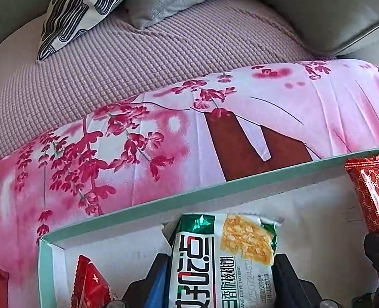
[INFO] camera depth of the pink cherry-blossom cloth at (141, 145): 217 millimeters
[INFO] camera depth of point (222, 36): 314 millimeters
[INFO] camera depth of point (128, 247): 167 millimeters
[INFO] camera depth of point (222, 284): 91 millimeters
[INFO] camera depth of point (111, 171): 206 millimeters
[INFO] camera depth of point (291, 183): 175 millimeters
